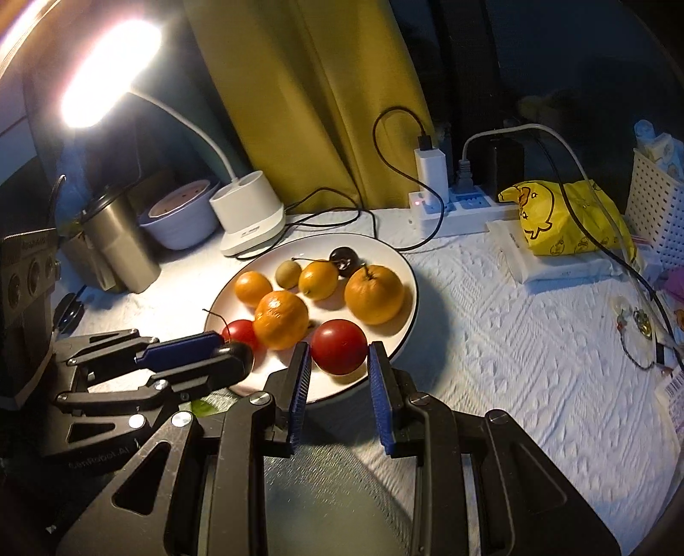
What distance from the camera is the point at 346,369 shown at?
0.117 meters

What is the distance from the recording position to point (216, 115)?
304 mm

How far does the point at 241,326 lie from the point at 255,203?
0.213 meters

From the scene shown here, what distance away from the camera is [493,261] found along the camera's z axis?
0.717 feet

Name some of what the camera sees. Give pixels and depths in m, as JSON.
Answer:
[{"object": "steel cup", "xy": [119, 248], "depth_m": 0.280}, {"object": "red tomato", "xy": [339, 350], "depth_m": 0.114}]

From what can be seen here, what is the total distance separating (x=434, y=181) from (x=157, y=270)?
414mm

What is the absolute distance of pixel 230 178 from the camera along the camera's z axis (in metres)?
0.354

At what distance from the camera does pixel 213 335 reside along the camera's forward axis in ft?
0.493

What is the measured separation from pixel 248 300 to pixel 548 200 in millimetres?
282

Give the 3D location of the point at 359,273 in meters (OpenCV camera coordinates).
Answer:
(0.015, -0.005, 0.191)

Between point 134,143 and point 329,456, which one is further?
point 134,143

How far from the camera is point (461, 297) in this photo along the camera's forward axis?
0.199 meters

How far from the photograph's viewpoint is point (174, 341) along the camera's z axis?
14.0cm

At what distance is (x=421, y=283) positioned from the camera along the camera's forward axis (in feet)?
0.730

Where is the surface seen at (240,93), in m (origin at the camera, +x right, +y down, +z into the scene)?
(-0.126, -0.239, 0.259)

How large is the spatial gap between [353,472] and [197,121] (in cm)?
41.4

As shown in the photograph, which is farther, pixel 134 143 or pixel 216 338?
pixel 134 143

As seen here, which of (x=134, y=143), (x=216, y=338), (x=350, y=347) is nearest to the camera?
(x=350, y=347)
